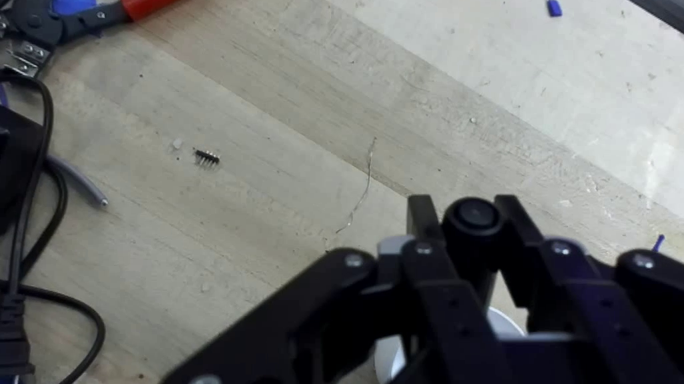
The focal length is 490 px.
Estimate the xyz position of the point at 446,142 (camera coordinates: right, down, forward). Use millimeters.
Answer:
(72, -34, 329)

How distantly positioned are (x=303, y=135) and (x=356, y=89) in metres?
0.048

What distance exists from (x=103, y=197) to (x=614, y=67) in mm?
359

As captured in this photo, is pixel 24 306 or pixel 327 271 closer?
pixel 327 271

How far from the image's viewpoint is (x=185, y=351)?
0.972ft

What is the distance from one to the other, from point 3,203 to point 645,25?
444 mm

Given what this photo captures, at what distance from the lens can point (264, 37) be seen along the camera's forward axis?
1.096 ft

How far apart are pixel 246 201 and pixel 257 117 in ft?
0.184

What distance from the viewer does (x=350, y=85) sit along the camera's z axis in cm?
33.2

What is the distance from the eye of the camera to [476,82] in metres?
0.339

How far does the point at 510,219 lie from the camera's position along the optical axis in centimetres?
14.5

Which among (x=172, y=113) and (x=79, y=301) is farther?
(x=172, y=113)

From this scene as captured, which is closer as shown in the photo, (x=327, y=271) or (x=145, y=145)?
(x=327, y=271)

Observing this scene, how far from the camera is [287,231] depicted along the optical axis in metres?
0.312

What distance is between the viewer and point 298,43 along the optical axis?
335 millimetres

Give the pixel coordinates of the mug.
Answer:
[386, 359]

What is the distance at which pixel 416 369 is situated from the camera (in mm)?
89

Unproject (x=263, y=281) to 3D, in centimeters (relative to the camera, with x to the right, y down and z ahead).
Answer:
(-4.8, 5.5, 30.6)
